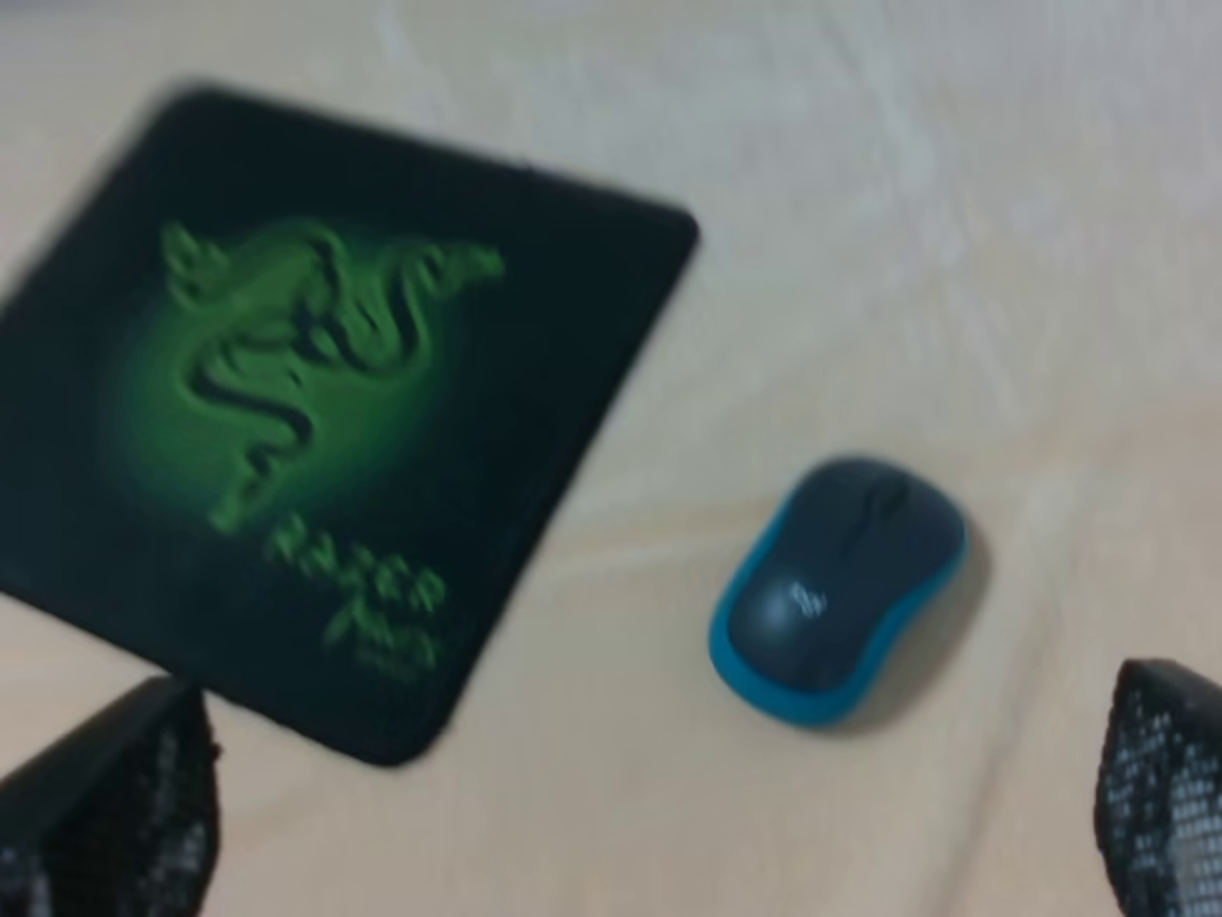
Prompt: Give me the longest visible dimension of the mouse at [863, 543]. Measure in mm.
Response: ~92 millimetres.

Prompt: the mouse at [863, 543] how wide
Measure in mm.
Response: ~53 millimetres.

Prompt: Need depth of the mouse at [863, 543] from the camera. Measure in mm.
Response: ~359 millimetres.

